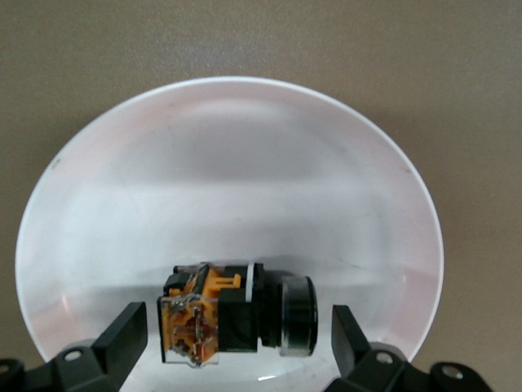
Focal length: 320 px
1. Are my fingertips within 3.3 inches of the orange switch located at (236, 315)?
Yes
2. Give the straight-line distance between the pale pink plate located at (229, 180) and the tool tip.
approx 2.8 inches
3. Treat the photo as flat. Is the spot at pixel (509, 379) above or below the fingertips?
Below
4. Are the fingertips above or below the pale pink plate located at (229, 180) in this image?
Below
